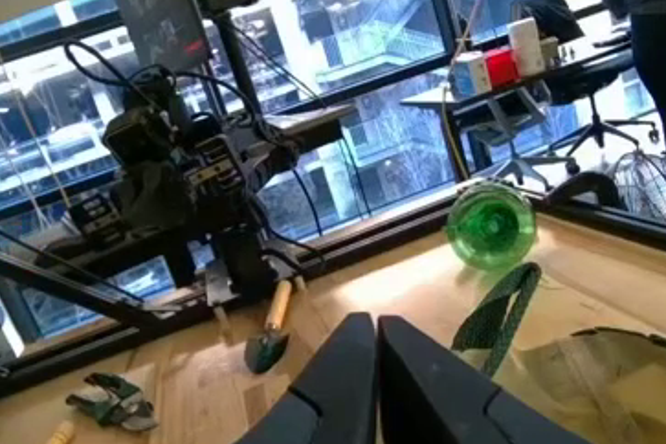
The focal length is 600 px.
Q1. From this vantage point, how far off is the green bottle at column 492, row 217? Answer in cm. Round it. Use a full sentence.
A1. Seen from the camera, the green bottle at column 492, row 217 lies at a depth of 60 cm.

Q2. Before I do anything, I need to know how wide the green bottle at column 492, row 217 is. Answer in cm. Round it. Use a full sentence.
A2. The estimated width of the green bottle at column 492, row 217 is 9 cm.

